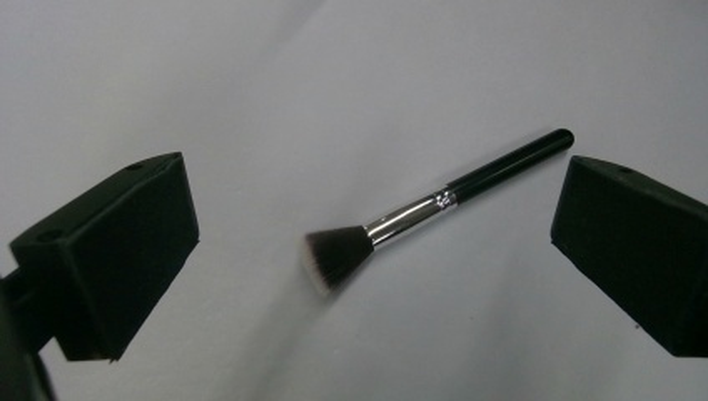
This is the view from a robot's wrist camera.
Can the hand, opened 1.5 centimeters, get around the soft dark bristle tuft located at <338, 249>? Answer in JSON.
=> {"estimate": false}
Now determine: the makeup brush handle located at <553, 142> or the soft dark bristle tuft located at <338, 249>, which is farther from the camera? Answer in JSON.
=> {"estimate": "makeup brush handle"}
